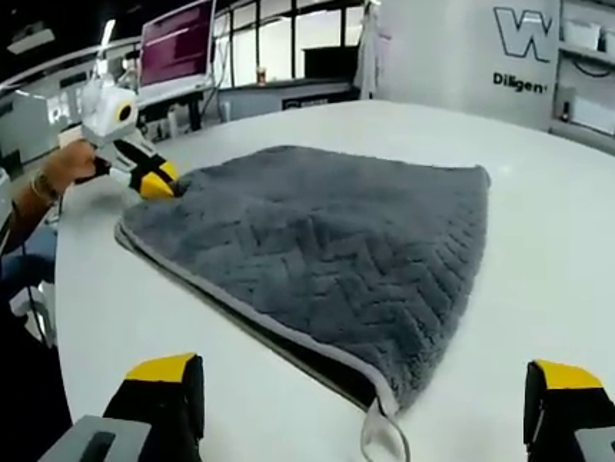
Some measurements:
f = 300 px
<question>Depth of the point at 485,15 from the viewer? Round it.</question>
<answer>The range from the camera to the point at 485,15 is 178 cm.</answer>
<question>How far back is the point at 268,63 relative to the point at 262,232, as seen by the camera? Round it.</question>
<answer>Measured from the camera, the point at 268,63 sits behind the point at 262,232 by 447 cm.</answer>
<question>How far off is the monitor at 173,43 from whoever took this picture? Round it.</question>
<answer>The monitor at 173,43 has a depth from the camera of 69 cm.</answer>
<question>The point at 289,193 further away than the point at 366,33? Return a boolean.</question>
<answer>False</answer>
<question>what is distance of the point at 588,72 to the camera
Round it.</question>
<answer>In this image, the depth of the point at 588,72 is roughly 134 cm.</answer>
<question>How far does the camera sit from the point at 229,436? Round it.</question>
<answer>The camera is separated from the point at 229,436 by 12 cm.</answer>
